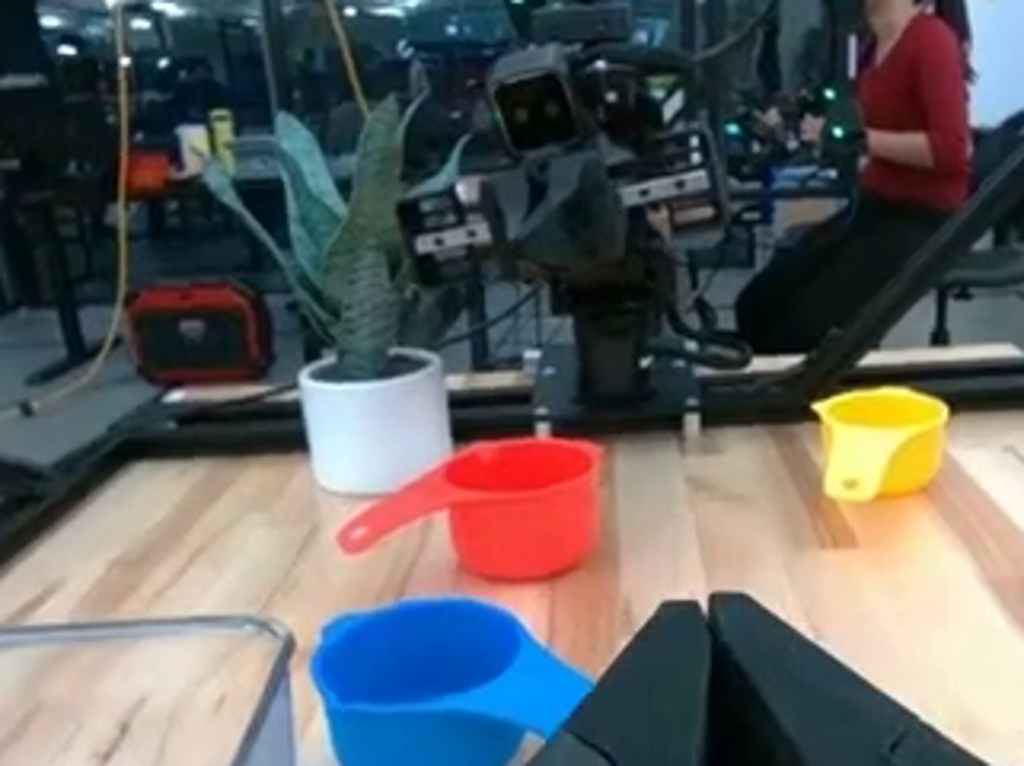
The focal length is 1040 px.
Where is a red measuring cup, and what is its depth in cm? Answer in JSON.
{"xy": [515, 486], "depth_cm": 58.0}
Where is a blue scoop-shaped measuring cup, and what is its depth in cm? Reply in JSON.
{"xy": [422, 722], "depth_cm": 35.8}
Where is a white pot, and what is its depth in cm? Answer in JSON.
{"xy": [381, 438], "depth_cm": 66.1}
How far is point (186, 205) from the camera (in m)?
4.479
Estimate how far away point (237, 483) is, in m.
0.704
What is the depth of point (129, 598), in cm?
55.1
